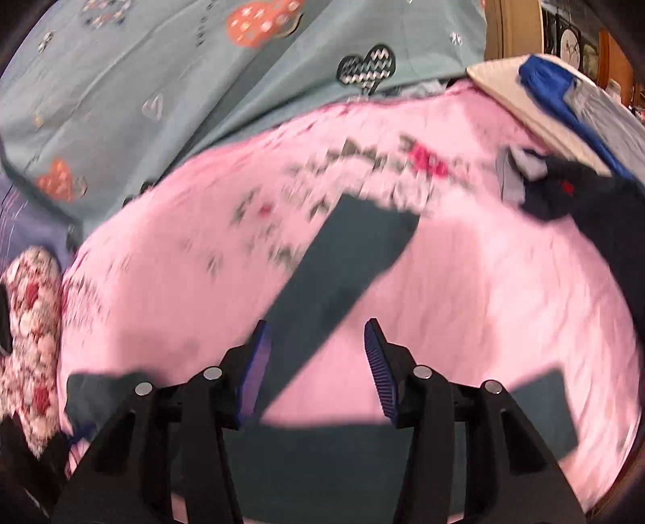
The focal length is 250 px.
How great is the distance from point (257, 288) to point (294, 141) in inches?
10.72

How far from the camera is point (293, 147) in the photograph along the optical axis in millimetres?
397

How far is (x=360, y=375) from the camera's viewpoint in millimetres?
200

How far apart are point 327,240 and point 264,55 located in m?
0.339

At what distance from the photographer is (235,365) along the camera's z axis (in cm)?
8.3

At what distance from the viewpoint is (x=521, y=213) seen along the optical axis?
0.249 metres

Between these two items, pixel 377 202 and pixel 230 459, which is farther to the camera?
pixel 377 202

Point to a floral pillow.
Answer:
(33,322)

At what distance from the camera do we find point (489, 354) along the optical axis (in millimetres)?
175

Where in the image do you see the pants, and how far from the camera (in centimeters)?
(343,274), 25.8 centimeters

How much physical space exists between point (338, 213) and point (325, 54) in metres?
0.315

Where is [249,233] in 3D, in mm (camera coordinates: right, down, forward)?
(-93, -40, 326)

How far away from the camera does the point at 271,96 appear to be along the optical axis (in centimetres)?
37.9

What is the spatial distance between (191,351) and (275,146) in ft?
1.158

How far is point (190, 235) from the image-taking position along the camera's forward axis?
0.362 metres

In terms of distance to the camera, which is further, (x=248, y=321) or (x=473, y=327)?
(x=248, y=321)

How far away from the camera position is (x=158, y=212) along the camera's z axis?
0.422 m

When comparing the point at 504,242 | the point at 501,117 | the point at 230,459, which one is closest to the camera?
the point at 230,459

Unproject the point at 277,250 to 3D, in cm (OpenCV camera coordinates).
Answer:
(-5.0, -1.4, 29.8)
